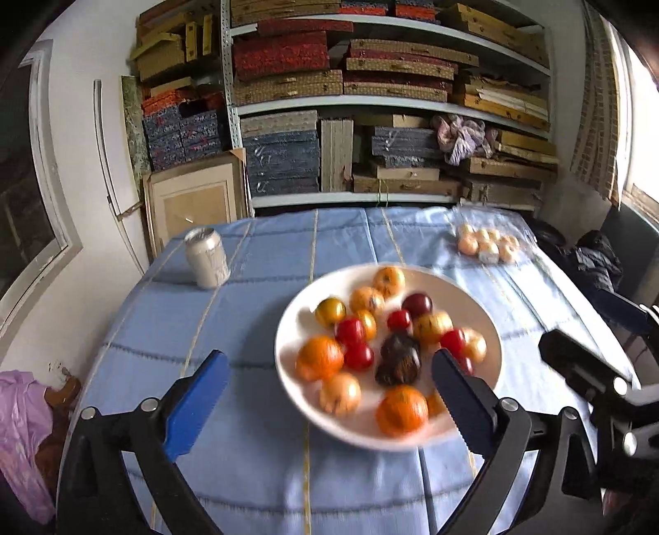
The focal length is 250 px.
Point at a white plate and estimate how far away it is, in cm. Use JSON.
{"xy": [358, 428], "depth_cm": 20.0}
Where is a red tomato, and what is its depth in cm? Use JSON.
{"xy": [358, 357], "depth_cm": 24.8}
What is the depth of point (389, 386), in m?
0.23
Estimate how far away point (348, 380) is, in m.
0.22
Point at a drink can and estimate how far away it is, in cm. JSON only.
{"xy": [204, 251], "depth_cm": 35.1}
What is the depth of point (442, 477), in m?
0.16
